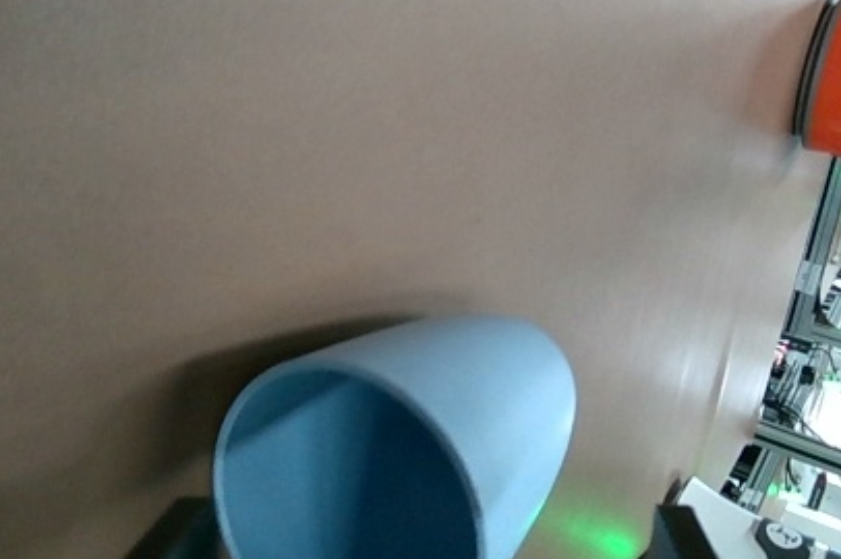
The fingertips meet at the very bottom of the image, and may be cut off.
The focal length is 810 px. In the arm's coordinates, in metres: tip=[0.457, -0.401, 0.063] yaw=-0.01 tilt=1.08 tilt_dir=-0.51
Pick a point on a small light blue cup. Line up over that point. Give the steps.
Small light blue cup: pixel (386, 464)
Where the gripper would land: (191, 432)
Offset right in the picture ≈ 0.052 m
Offset up in the picture ≈ -0.048 m
Picture right, in the arm's axes = (cos(yaw), sin(yaw)) = (cos(-0.01), sin(-0.01)) = (1.000, -0.010)
Picture up, in the arm's axes = (-sin(yaw), cos(yaw)) = (0.010, 1.000)
Move = offset right · picture right + offset up · picture up = 0.052 · (1.000, -0.010) + (-0.048) · (0.010, 1.000) = (0.052, -0.049) m
Goal = tip + move = (0.457, -0.401) + (0.052, -0.049) = (0.509, -0.450) m
Length of the move = √(0.052² + (-0.049)²) = 0.071 m
Lined up already (within 0.02 m)? 0.071 ≥ 0.02, so no
